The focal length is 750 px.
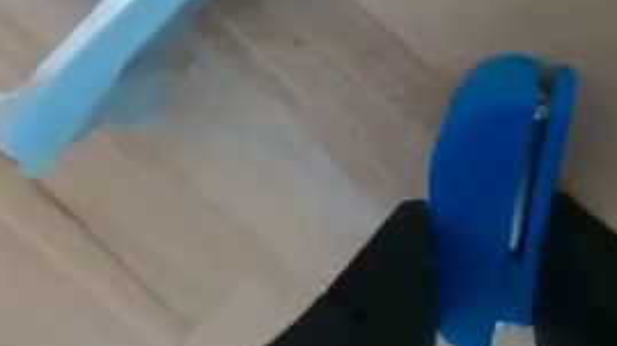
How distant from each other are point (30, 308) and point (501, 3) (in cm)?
11.9

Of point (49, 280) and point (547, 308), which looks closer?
point (547, 308)

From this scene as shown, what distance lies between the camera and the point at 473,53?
10.4 centimetres

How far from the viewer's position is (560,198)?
102 mm

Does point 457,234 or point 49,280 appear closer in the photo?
point 457,234

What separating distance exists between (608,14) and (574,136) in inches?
0.72

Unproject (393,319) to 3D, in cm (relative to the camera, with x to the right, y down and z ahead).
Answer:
(0.8, 1.3, 6.9)

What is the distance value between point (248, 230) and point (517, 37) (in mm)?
59

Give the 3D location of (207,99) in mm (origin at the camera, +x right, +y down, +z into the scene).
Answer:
(-16, -12, 127)

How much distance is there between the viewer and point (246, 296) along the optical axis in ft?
0.460

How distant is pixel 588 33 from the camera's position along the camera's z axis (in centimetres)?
9.6

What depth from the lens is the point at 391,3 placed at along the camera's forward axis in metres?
0.106

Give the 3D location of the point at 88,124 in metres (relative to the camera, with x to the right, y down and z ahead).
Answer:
(-0.031, -0.007, 0.110)

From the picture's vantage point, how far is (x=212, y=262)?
5.53 inches

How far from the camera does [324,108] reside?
118mm

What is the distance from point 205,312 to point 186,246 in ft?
0.046

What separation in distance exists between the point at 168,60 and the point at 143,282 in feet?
0.163

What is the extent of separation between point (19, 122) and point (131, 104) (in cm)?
1.7

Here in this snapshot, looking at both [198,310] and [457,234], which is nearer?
[457,234]

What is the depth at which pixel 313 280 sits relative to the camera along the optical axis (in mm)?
132

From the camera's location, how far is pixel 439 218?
96 millimetres
